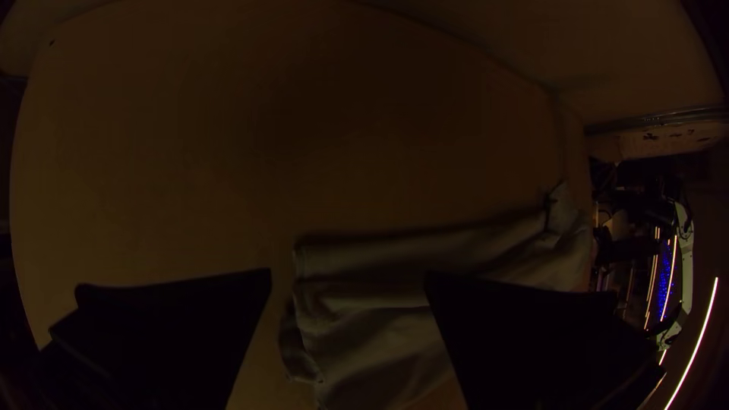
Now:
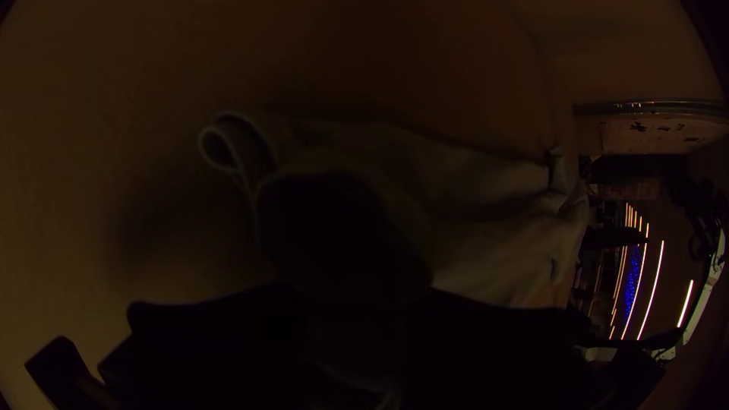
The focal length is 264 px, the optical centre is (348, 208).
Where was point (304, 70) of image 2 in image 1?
[368, 211]
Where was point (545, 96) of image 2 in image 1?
[549, 142]
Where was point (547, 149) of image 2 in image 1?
[548, 192]
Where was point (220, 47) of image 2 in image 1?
[322, 205]
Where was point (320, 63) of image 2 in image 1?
[376, 204]
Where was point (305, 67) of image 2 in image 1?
[369, 208]
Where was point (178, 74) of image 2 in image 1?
[304, 225]
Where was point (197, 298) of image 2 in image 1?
[320, 331]
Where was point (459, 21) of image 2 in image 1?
[467, 120]
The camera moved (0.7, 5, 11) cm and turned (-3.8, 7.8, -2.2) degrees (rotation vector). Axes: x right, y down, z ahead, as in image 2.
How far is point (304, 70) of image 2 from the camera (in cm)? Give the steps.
In image 1: (368, 211)
Lens distortion: too large to triangulate
Depth by eye ≈ 10.5 cm
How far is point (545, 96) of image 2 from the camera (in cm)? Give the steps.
In image 1: (549, 142)
Lens distortion: too large to triangulate
Depth by eye ≈ 32.8 cm
